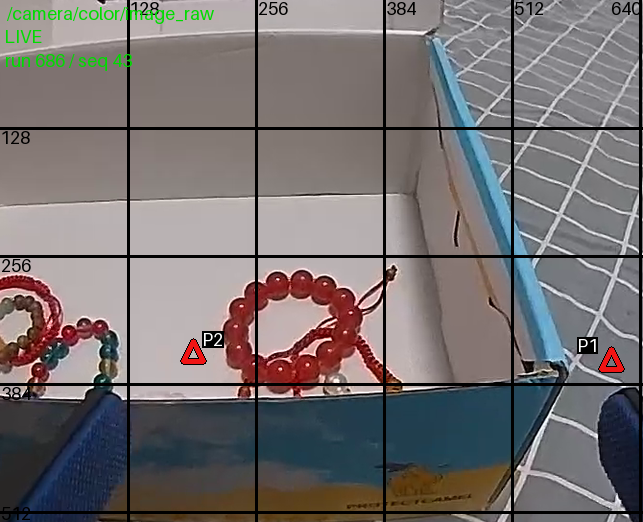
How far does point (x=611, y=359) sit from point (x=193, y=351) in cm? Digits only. 23.5
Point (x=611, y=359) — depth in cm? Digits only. 30.6
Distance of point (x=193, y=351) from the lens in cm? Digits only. 31.8
